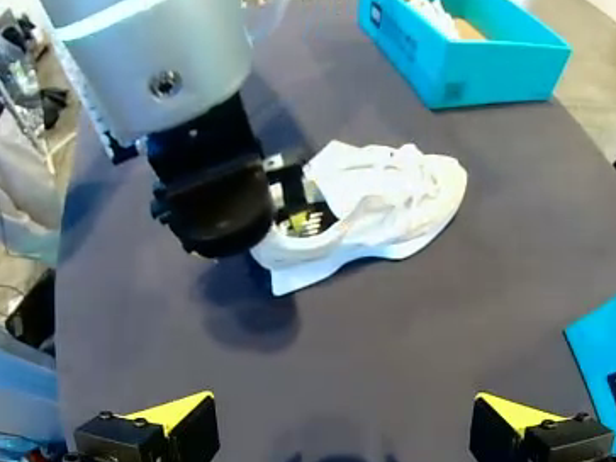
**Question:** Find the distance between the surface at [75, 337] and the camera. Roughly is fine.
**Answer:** About 39 centimetres

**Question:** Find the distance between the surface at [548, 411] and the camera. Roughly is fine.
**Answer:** About 30 centimetres

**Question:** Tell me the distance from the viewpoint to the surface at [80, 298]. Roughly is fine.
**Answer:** About 42 centimetres

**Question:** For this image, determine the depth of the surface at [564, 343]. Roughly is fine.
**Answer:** About 34 centimetres

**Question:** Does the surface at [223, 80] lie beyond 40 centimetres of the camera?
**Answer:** No

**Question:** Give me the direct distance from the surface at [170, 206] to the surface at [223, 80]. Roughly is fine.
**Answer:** About 9 centimetres

